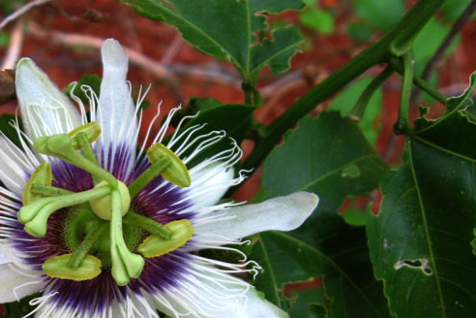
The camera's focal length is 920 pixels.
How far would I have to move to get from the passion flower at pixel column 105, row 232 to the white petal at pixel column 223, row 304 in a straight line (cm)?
2.4 cm.
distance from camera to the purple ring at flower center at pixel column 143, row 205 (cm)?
17.4 cm.
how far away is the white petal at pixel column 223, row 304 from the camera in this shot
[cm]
16.0 cm.
